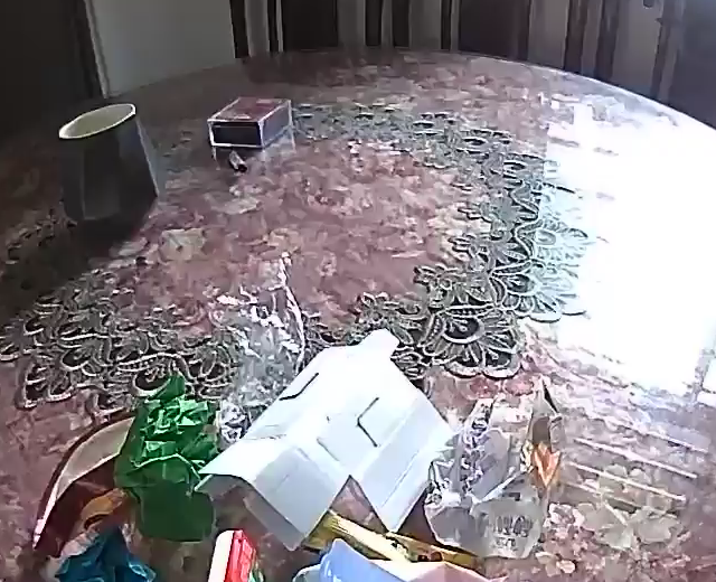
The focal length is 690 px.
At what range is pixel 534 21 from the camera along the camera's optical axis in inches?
49.10

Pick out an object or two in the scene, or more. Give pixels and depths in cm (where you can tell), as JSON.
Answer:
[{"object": "green crumpled wad", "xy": [168, 456], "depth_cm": 33.4}, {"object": "clear crinkly wrapper", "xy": [492, 489]}, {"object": "flattened white box", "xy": [335, 431], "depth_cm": 34.8}, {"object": "dark mug", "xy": [104, 165], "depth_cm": 59.4}, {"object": "round table", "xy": [659, 310], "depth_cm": 50.1}]

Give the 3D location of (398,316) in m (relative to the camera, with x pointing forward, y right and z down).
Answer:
(0.506, 0.030, 0.018)

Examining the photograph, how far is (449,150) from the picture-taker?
2.439ft

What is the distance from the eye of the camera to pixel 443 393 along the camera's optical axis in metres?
0.439

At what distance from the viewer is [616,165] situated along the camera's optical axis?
0.714 metres

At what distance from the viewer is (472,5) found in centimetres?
128.4

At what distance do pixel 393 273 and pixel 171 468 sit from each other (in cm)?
27.4

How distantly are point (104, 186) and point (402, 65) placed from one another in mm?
560

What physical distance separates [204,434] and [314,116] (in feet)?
1.888

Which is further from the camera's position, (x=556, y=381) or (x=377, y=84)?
(x=377, y=84)

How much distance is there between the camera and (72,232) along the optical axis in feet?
2.192

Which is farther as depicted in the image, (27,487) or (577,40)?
(577,40)

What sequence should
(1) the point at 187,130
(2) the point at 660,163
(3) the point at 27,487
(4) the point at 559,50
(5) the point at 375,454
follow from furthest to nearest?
(4) the point at 559,50, (1) the point at 187,130, (2) the point at 660,163, (3) the point at 27,487, (5) the point at 375,454

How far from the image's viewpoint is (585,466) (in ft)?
1.254

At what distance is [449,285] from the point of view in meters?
0.534

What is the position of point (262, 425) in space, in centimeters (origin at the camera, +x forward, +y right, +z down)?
(36.3, -5.2, 7.1)

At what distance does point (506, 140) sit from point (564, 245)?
0.758 feet
